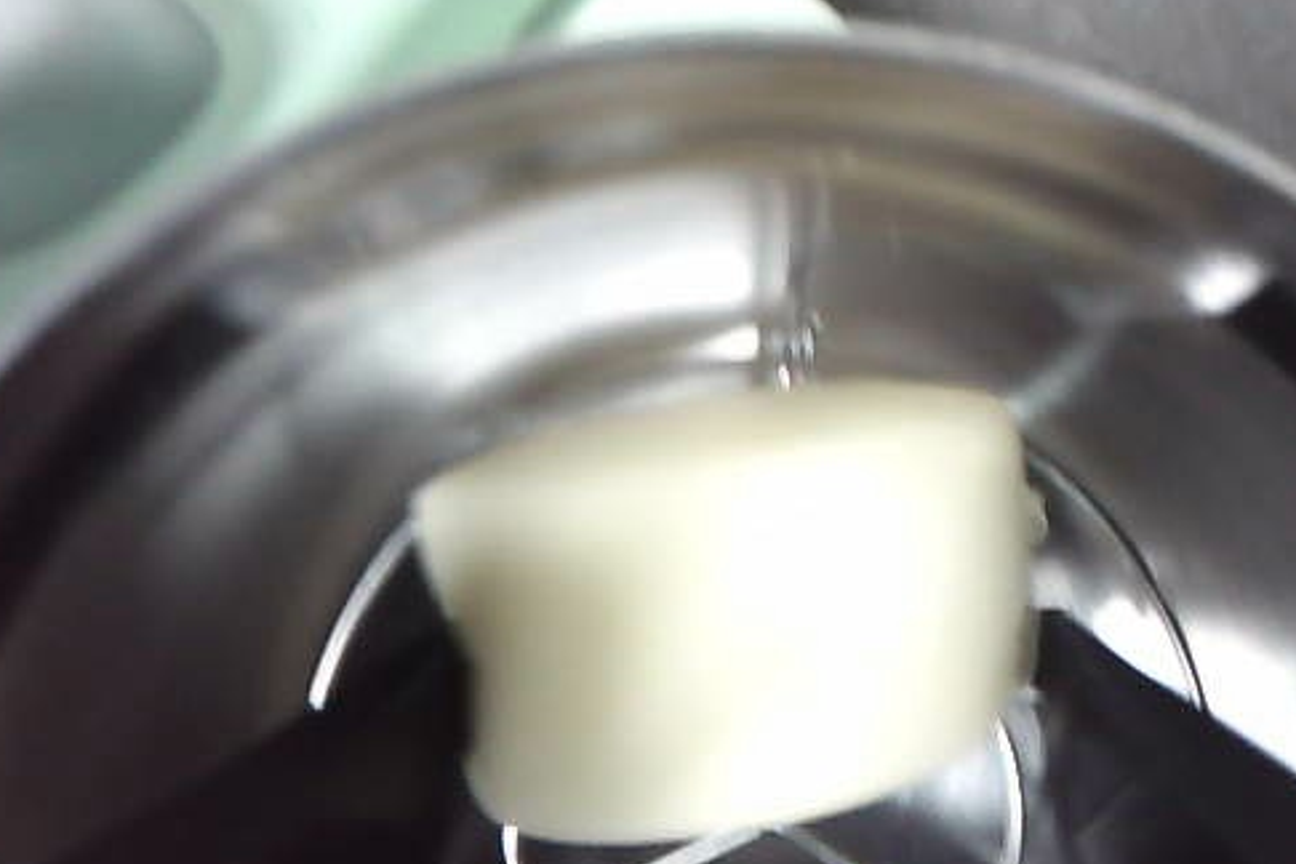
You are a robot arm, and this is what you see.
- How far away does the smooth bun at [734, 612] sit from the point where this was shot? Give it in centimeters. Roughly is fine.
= 10
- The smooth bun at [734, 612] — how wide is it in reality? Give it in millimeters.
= 36
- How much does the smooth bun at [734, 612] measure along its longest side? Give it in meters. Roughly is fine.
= 0.05
